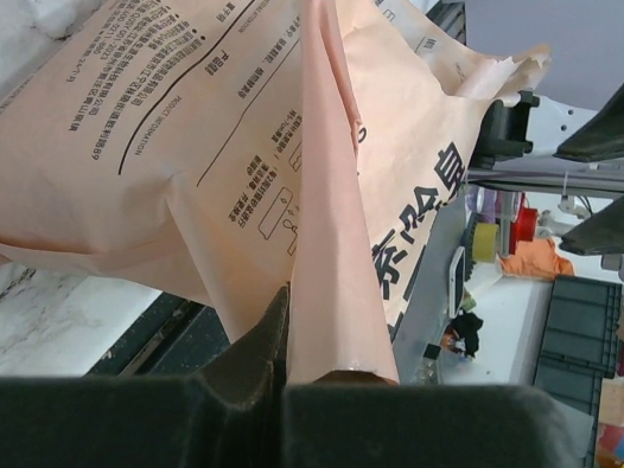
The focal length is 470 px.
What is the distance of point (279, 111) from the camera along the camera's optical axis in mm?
177

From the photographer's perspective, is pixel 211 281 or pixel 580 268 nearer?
pixel 211 281

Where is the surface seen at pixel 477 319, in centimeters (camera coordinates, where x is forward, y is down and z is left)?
(252.6, 46.8, -90.8)

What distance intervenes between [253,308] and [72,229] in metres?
0.076

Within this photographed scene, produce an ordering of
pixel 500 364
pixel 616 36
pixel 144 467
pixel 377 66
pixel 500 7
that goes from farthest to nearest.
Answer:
pixel 500 364 > pixel 500 7 > pixel 616 36 > pixel 377 66 > pixel 144 467

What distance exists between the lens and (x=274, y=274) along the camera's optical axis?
0.155 m

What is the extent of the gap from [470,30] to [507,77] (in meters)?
0.596

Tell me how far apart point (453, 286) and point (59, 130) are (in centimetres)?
86.2

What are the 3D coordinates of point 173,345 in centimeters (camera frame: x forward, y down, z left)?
(30.6, 7.3, 9.1)

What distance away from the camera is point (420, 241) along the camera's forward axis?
7.10 inches

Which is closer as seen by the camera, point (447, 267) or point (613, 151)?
point (613, 151)

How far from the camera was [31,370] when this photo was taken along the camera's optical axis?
0.224 meters

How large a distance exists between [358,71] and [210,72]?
5.6 centimetres

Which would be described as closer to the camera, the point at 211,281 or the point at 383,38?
the point at 211,281

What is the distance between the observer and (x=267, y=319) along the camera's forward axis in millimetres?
113

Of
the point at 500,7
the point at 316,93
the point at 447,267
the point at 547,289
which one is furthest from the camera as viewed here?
the point at 547,289

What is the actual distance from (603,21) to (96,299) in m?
0.737

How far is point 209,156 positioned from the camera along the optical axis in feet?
0.534

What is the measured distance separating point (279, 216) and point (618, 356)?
2.645 m

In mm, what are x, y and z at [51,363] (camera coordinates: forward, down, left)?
(232, 65, 131)

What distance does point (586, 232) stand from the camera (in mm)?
213

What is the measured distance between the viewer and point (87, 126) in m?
0.165

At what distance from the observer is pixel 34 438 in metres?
0.032
